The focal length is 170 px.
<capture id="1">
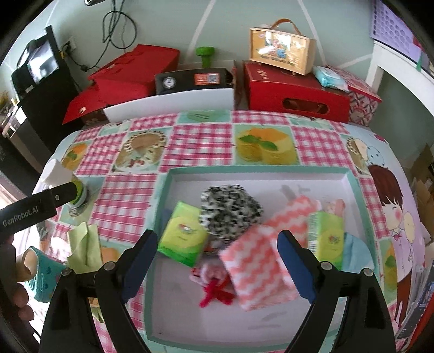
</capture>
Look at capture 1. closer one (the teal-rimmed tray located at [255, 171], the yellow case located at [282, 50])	The teal-rimmed tray
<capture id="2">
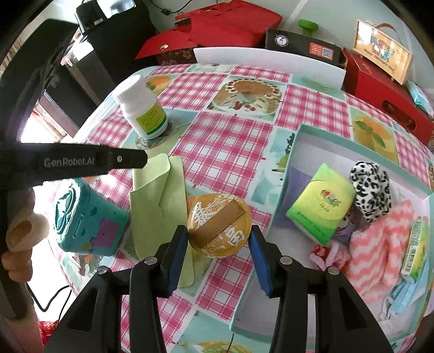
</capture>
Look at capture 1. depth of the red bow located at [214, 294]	6 inches
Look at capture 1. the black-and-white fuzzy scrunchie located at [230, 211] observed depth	6 inches
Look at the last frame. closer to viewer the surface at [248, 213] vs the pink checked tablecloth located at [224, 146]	The surface at [248, 213]
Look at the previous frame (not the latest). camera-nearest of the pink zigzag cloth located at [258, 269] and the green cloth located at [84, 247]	The pink zigzag cloth
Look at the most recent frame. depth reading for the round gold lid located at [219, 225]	5 inches
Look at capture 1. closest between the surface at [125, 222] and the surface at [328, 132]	The surface at [125, 222]
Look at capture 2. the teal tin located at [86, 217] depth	5 inches
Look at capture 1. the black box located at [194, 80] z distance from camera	14 inches
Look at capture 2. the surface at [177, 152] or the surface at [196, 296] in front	The surface at [196, 296]
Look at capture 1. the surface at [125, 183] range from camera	11 inches
